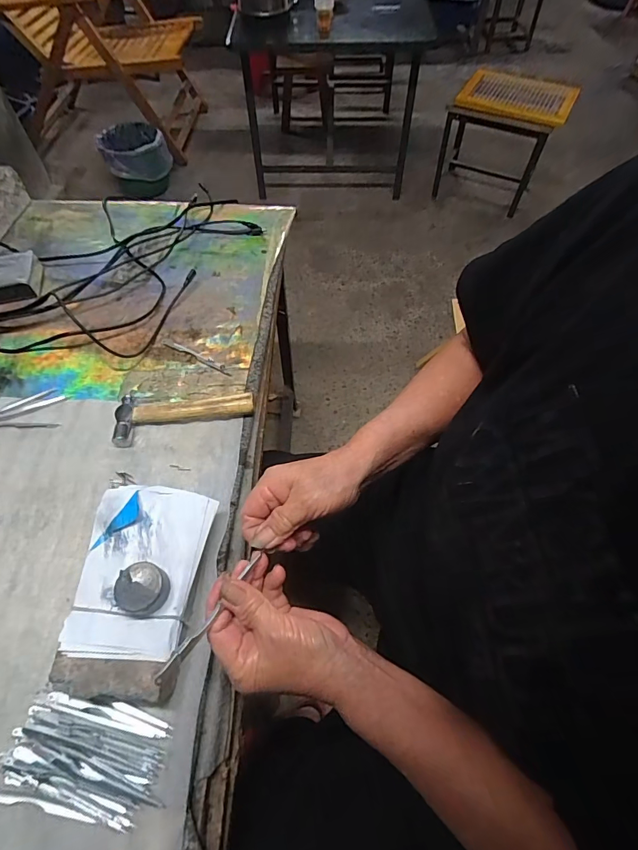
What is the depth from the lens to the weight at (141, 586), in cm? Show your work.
Edges: (113, 589), (170, 588)
True size across the view ≈ 4.7 cm
Apparent size = √((170 − 113)² + (589 − 588)²) = 57 px
Focal length ≈ 420 px
Distance = focal length × true size ÷ apparent size = 420 × 4.7 ÷ 57 = 34.6 cm
